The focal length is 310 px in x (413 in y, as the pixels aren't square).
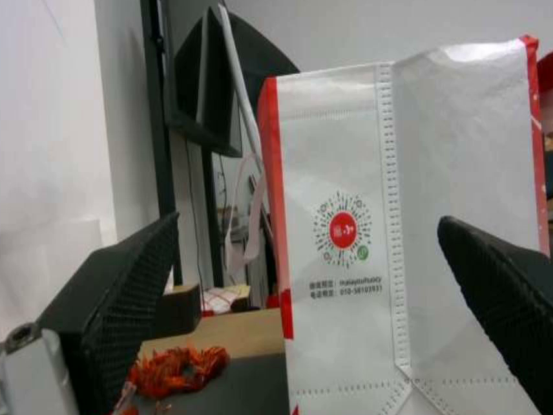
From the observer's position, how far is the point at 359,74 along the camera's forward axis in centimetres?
24.6

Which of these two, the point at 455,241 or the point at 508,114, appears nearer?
the point at 455,241

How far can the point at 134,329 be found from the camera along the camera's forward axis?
0.089m

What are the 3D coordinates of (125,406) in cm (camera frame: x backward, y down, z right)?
(-44.6, 21.3, -21.5)

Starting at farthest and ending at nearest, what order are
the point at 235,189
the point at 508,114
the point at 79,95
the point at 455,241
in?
the point at 235,189 → the point at 79,95 → the point at 508,114 → the point at 455,241

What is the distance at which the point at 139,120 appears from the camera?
0.997 m

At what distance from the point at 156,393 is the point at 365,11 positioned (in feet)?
9.154

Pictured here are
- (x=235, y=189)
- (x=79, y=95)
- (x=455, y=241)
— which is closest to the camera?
(x=455, y=241)

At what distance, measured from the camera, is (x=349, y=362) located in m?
0.248

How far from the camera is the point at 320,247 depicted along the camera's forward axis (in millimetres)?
249

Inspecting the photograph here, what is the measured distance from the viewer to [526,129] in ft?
0.690

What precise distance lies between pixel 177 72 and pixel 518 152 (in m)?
0.745

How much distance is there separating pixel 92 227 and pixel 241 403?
56.2 centimetres

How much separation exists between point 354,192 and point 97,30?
2.833 ft

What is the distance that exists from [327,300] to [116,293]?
0.632 feet

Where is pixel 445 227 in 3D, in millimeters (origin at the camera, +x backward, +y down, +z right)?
(-111, 6, 61)

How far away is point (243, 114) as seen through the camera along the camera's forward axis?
127.7 cm

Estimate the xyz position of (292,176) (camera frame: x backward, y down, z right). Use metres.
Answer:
(-0.251, -0.019, 0.013)

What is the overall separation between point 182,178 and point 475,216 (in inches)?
44.82

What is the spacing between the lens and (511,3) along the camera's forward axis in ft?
8.425

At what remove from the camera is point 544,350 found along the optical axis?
75mm

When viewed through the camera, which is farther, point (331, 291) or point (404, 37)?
point (404, 37)
